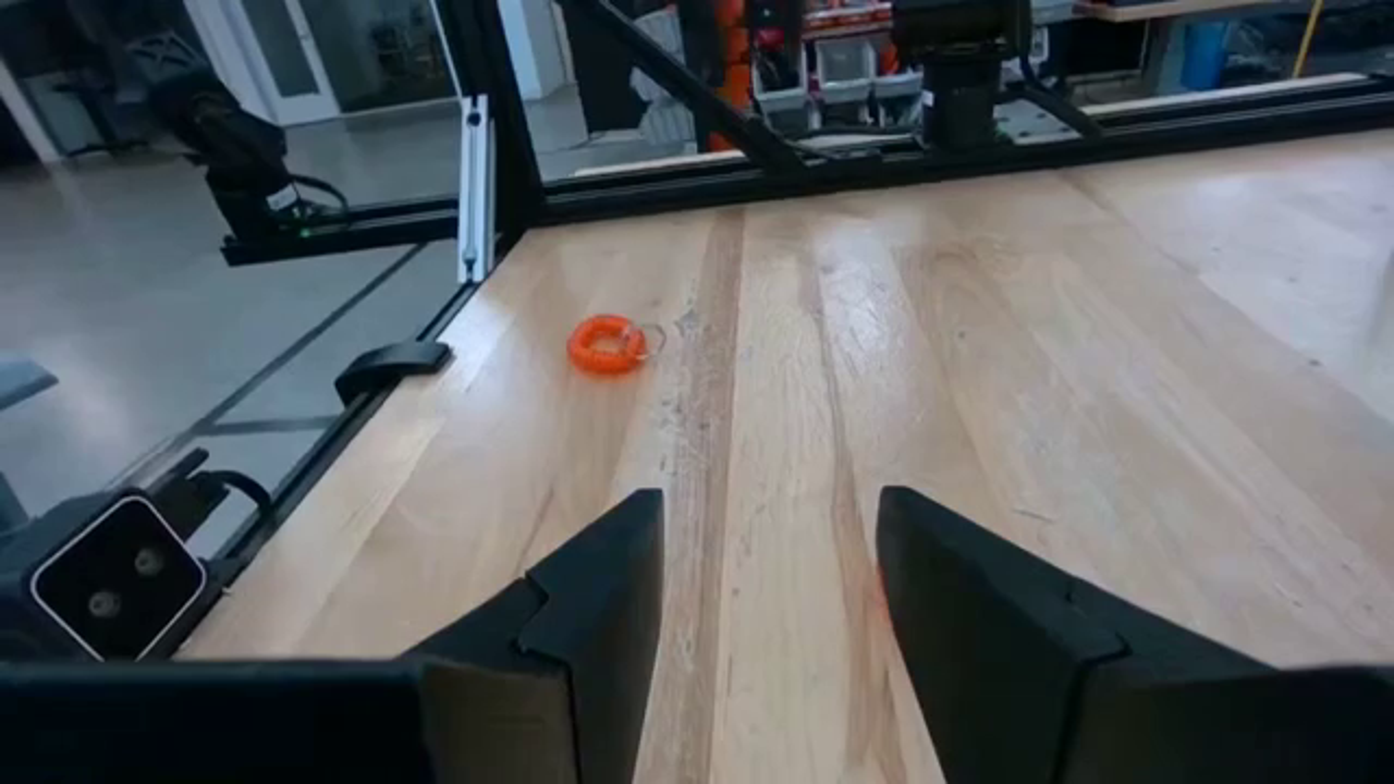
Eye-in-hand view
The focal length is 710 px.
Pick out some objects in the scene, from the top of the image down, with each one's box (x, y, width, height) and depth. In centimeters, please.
- glass door: [224, 0, 116, 126]; 491.4 cm
- glass door: [298, 0, 157, 113]; 493.3 cm
- clear plastic bin: [751, 52, 66, 81]; 199.4 cm
- orange coiled keychain: [566, 314, 83, 61]; 35.9 cm
- black camera: [0, 490, 209, 172]; 20.9 cm

